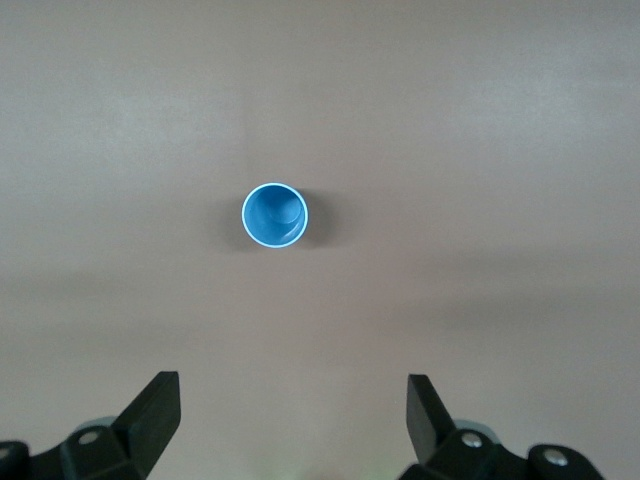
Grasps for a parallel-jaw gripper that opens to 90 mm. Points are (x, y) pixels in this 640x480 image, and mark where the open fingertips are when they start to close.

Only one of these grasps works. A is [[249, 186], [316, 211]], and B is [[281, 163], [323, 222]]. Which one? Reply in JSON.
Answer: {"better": "A", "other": "off_balance"}

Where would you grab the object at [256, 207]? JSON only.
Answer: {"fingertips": [[255, 184], [300, 241]]}

